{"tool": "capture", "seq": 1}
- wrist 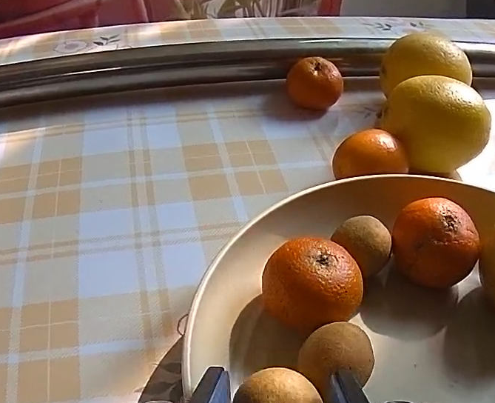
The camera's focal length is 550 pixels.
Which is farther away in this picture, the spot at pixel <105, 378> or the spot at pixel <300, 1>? The spot at pixel <300, 1>
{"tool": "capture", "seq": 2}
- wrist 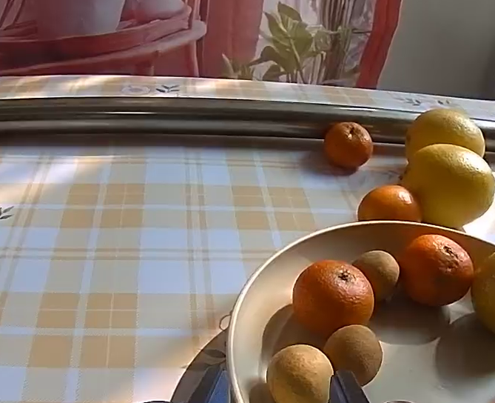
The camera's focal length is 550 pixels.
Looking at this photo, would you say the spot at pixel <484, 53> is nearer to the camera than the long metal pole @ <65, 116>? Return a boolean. False
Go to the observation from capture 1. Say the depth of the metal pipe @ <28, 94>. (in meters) 0.327 m
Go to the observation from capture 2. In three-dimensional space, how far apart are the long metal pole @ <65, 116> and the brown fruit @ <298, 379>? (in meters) 0.273 m
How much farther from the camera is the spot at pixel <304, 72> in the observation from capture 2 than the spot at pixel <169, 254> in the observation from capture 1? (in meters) 0.762 m
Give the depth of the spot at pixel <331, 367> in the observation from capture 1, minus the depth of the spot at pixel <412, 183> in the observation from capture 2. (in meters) -0.160 m
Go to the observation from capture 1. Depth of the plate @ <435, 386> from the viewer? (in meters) 0.186 m
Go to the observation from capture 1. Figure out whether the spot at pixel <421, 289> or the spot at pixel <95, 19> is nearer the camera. The spot at pixel <421, 289>
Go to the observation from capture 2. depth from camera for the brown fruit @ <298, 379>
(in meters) 0.199 m
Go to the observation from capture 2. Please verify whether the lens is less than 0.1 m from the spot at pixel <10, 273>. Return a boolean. False
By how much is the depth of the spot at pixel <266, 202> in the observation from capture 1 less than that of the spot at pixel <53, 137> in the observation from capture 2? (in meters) 0.124 m
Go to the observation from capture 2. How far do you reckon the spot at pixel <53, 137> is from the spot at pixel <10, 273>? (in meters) 0.153 m
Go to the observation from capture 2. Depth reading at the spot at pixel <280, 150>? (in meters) 0.408 m
